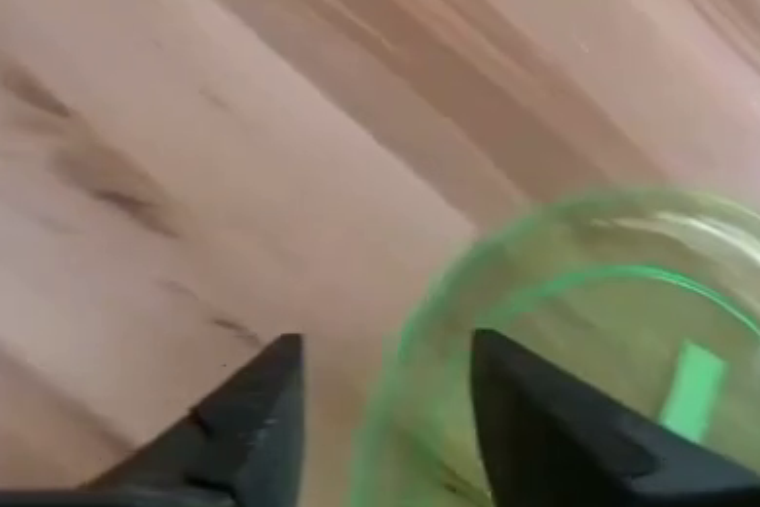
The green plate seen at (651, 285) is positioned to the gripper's right.
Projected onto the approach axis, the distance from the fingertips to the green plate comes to 2in.
